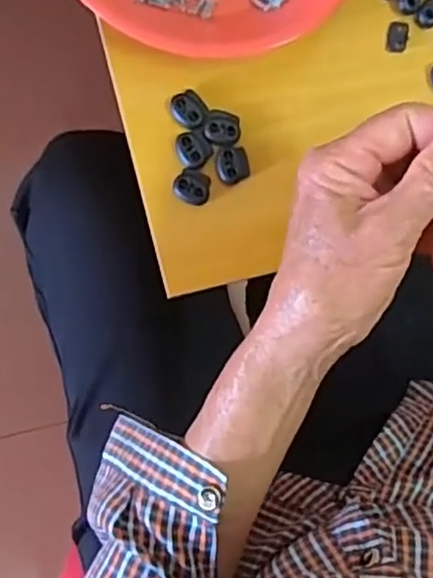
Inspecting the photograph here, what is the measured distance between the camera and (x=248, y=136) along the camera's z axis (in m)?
0.402

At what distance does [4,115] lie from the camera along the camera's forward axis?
0.861 meters

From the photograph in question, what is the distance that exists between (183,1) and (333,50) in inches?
3.67

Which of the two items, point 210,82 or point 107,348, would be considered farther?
point 107,348

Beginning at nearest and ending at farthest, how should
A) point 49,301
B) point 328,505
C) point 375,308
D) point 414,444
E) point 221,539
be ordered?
point 375,308, point 221,539, point 328,505, point 414,444, point 49,301

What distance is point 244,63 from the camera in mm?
406

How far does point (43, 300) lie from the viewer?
0.478m

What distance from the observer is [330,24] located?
416 mm

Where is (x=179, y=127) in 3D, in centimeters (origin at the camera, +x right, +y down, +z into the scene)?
(-2.1, -9.3, 39.9)

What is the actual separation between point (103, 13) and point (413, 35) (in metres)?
0.188

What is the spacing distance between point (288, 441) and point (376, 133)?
15.9 centimetres

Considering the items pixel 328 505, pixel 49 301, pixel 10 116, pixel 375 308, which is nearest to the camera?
pixel 375 308

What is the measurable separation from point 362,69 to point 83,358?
261 mm

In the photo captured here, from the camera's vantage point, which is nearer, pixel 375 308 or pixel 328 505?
pixel 375 308

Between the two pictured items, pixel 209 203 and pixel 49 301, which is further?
pixel 49 301

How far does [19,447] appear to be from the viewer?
0.873m

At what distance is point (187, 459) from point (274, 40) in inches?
9.96

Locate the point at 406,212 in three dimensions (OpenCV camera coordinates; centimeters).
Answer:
(8.2, -3.1, 28.1)

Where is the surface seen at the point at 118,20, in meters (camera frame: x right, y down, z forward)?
(-0.055, -0.148, 0.391)

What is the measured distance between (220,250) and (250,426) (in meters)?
0.120

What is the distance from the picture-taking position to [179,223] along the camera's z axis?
39.4 centimetres

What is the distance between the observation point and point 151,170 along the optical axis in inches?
15.56

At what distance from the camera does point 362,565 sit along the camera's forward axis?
1.026 feet
